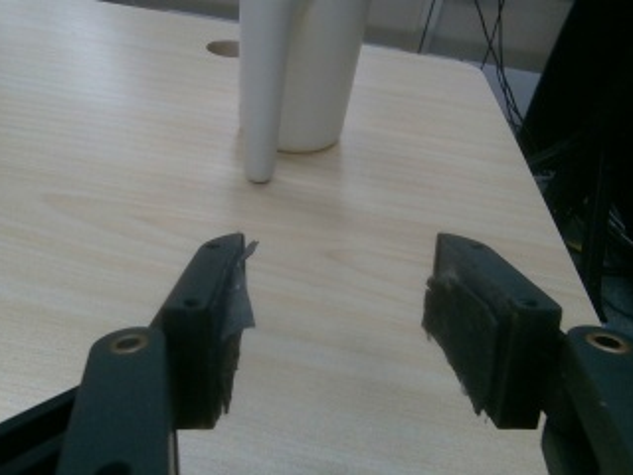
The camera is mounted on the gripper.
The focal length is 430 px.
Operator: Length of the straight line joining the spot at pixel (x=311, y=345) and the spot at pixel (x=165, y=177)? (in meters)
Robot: 0.132 m
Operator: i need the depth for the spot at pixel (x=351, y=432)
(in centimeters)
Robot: 14.5 cm
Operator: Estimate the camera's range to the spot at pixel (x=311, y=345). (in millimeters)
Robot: 168 mm
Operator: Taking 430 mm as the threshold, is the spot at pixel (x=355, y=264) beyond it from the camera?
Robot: no
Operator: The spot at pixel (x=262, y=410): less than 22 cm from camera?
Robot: yes
